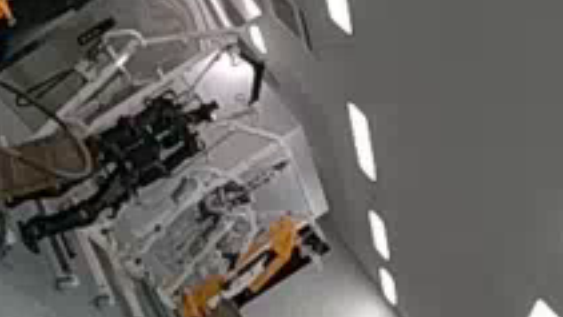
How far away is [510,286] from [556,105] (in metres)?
2.394

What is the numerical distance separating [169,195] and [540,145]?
10.242 ft

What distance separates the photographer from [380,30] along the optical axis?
4.423 metres

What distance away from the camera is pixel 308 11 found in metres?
5.494

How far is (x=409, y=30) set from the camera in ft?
13.190

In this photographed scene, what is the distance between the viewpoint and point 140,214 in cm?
535.5

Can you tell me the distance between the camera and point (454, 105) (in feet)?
13.339

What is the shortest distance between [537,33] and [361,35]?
1.973m

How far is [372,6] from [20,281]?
302.0cm

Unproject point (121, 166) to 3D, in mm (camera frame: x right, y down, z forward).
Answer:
(-934, 46, 3283)

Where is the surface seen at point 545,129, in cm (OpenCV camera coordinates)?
(140.2, -15.7, 332.3)

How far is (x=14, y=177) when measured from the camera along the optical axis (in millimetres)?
1969

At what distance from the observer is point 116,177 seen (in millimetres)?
3325

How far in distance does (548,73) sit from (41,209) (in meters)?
3.022

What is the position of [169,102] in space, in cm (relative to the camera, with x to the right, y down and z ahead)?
(-64.9, -32.2, 328.1)

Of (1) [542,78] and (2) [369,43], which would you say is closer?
(1) [542,78]

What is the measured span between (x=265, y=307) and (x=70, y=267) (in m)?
4.465

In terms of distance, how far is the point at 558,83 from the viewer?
301.7cm

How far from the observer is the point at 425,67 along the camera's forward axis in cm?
414.3

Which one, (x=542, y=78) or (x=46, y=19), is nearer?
(x=542, y=78)
